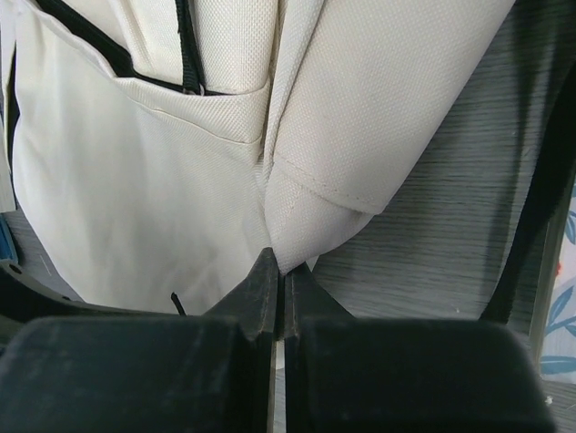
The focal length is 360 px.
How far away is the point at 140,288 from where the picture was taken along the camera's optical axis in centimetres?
24.7

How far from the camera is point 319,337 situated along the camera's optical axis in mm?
34

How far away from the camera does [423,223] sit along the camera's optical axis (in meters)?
0.170

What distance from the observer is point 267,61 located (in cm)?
13.5

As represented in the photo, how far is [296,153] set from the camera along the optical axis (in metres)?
0.113

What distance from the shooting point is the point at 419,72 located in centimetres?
9.9

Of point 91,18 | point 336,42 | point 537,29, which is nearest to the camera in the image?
point 336,42

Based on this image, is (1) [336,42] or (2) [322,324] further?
(1) [336,42]

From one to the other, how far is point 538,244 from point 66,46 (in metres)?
0.302

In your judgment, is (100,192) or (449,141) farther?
(100,192)

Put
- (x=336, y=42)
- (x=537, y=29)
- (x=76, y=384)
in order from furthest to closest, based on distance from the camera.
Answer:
1. (x=537, y=29)
2. (x=336, y=42)
3. (x=76, y=384)

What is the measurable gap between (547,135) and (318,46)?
10.1cm

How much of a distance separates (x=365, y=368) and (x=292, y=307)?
57mm

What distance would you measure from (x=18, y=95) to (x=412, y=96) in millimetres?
325

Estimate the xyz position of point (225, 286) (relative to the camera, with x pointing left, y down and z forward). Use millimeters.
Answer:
(35, 39, 197)

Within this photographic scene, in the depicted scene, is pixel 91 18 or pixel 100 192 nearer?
pixel 91 18

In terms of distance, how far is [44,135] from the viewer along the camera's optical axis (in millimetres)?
282

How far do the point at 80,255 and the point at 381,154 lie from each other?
0.882ft

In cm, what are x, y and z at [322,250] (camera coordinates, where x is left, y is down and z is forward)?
(-1.2, 1.1, 12.1)

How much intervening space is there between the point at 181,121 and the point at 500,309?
0.177 meters

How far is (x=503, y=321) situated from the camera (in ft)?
0.521

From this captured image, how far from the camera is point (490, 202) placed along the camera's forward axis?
15.4 cm

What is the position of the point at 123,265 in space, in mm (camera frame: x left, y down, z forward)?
(118, 35, 255)
